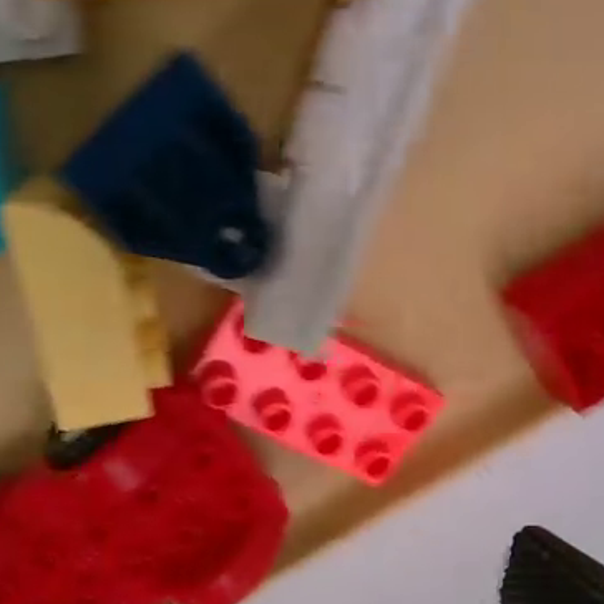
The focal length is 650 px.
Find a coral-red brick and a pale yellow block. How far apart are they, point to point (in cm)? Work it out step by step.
Coral-red brick: at (317, 397), depth ≈ 16.7 cm
Pale yellow block: at (78, 314), depth ≈ 13.0 cm
Offset across the image ≈ 5.6 cm
Depth offset = 16.7 − 13.0 = 3.7 cm
Straight-line distance = √(offset across the image² + depth offset²) = √(5.6² + 3.7²) = 6.7 cm
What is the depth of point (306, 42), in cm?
14.0
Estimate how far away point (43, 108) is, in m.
0.141
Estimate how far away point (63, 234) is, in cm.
12.3
